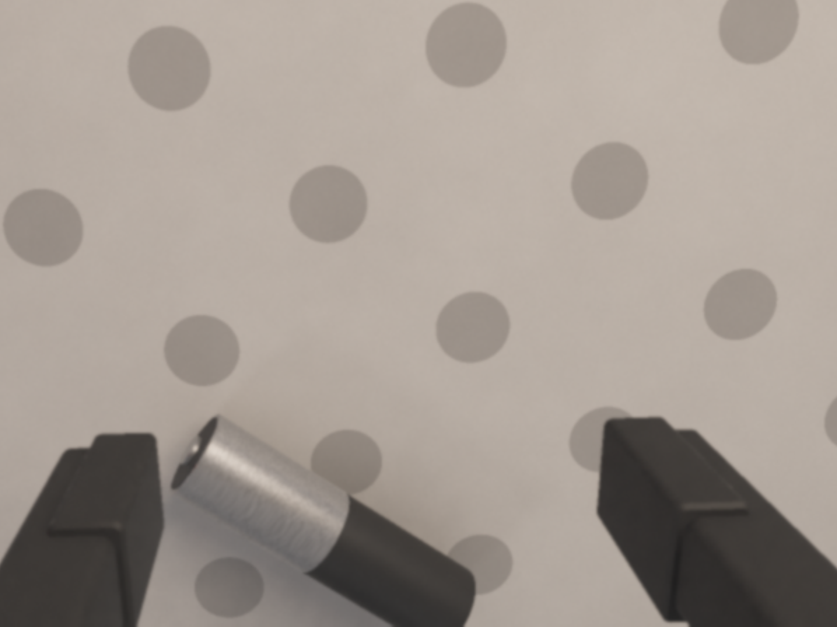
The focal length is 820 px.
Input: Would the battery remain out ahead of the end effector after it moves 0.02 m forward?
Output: Yep
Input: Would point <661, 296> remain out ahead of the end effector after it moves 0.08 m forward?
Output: Nope
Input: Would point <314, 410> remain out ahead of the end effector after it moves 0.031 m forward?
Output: Yep
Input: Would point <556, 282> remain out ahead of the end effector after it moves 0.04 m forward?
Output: Yep
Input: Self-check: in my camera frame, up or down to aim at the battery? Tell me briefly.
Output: The answer is down.
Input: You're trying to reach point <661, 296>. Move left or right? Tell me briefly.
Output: From what I can see, right.
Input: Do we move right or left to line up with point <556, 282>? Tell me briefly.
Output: Right for point <556, 282>.
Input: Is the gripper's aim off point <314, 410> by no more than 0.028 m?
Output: Yep
